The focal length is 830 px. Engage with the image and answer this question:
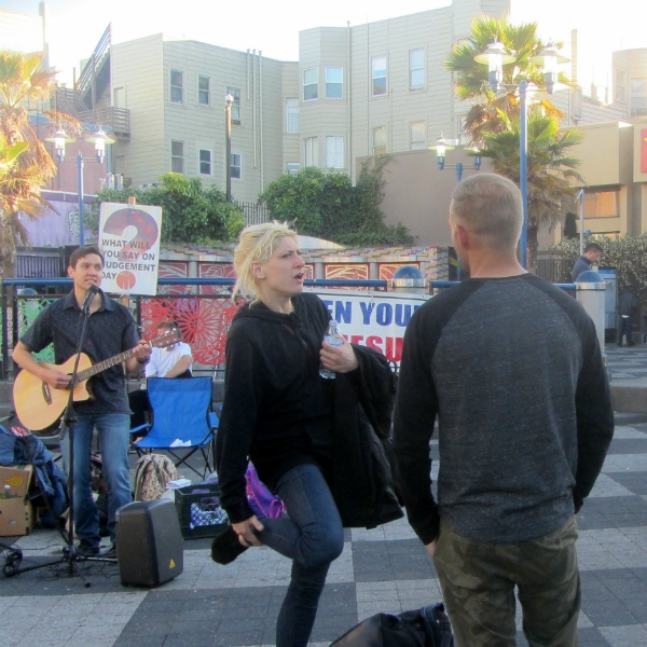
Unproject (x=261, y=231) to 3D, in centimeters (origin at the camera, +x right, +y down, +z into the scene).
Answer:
(-26, -39, 352)

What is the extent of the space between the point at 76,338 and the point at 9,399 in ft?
16.9

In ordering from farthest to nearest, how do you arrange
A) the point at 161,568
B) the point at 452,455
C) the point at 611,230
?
the point at 611,230 > the point at 161,568 > the point at 452,455

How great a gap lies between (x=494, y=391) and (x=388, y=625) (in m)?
1.00

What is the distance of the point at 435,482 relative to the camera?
6973mm

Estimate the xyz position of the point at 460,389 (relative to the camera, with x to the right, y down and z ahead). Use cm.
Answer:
(38, 18, 230)

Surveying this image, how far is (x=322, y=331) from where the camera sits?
11.4 feet

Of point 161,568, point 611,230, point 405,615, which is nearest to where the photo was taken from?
point 405,615

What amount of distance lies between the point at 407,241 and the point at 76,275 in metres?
23.4

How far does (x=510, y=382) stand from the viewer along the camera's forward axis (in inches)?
89.5

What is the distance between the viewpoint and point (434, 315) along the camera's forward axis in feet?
7.63

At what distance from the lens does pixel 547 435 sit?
229 centimetres

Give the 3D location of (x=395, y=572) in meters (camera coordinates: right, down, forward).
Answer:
(0.43, 1.49, 4.98)

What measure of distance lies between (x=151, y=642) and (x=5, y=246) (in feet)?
62.4

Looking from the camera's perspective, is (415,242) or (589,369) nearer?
(589,369)

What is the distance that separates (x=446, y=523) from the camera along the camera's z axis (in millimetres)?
2393

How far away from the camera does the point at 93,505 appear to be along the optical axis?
5.41m

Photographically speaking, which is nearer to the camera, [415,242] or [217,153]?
[415,242]

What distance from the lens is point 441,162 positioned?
22.6 m

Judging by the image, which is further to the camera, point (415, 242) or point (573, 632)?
point (415, 242)

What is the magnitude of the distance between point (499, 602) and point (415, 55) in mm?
33005

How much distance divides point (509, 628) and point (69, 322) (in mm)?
3818

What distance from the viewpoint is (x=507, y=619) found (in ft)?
7.70
